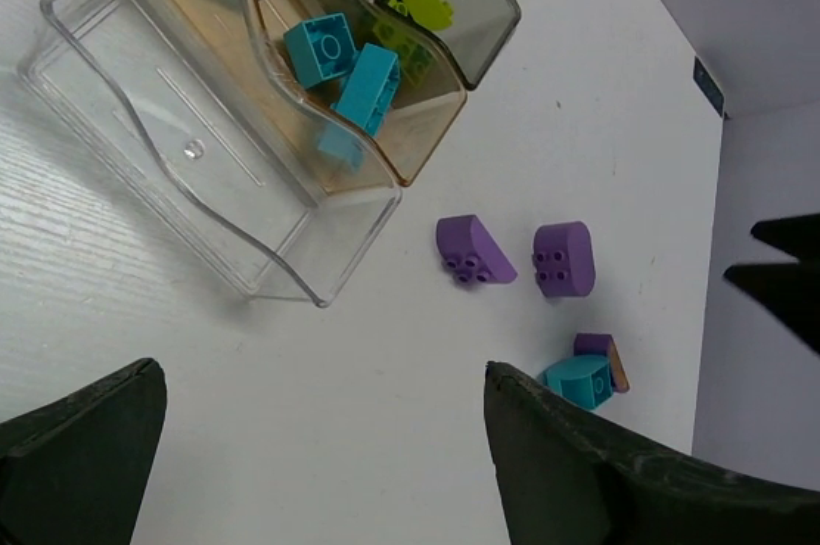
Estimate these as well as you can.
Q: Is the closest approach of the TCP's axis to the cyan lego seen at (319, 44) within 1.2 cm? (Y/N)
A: N.
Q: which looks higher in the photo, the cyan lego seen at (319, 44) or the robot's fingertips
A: The cyan lego seen at (319, 44).
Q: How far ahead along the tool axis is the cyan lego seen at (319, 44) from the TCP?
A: 0.228 m.
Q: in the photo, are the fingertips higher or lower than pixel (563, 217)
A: Lower.
